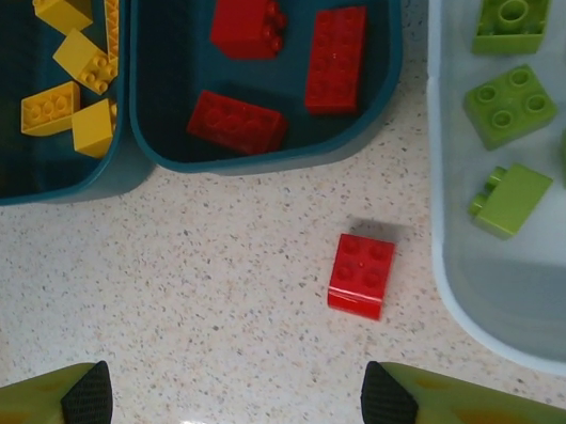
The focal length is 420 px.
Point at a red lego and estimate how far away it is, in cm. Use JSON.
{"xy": [248, 24], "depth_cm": 27.6}
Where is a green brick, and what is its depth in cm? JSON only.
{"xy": [512, 106], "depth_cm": 21.7}
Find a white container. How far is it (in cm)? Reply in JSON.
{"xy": [504, 288], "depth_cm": 22.6}
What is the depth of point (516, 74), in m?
0.22
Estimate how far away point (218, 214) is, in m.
0.31
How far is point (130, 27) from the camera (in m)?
0.28
